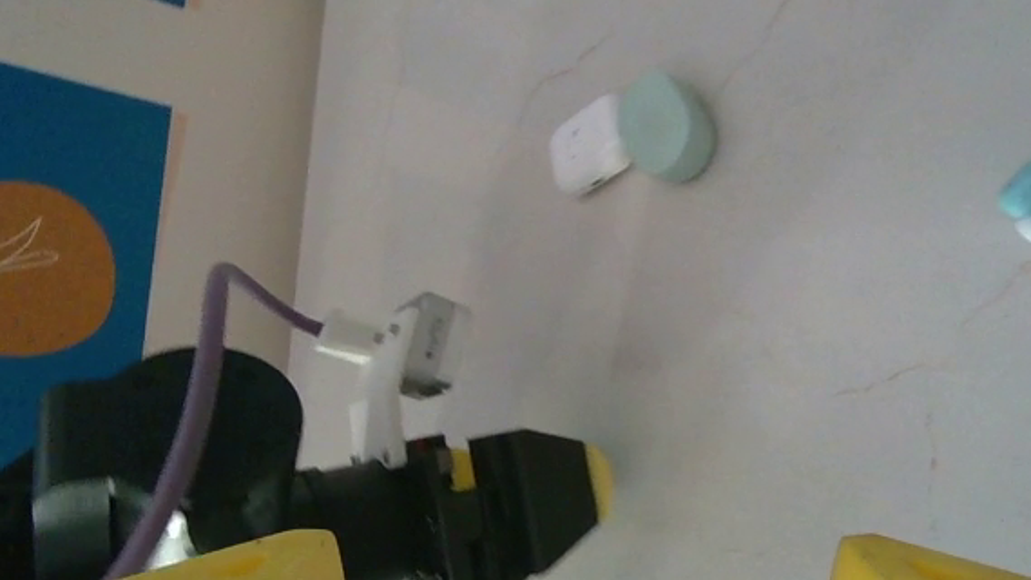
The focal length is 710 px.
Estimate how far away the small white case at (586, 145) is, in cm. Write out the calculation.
Real size: about 4.6 cm
Endpoints: (580, 109), (595, 189)
Apparent size = sqrt((595 - 580)^2 + (189 - 109)^2) = 81 px
Depth = focal length * real size / apparent size = 710 * 4.6 / 81 = 40.3 cm
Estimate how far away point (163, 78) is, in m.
0.738
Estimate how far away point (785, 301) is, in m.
0.311
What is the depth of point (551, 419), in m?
0.420
